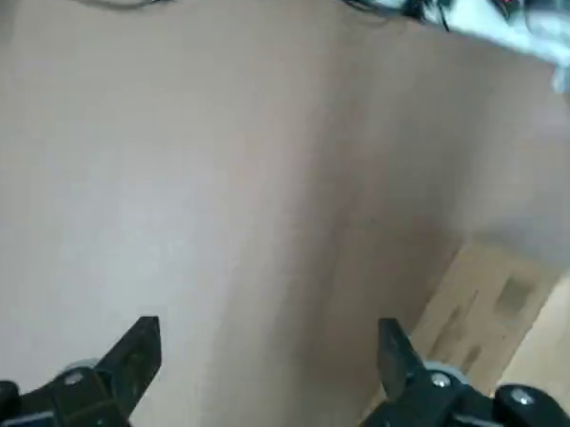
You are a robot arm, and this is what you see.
**Operator check: the box at (499, 318) left or right of TCP? Reply in plain English.**
Right, judging by the image.

**What is the distance between the camera and the box at (499, 318), in cm? Reply in plain English.**
Approximately 47.0 centimetres.

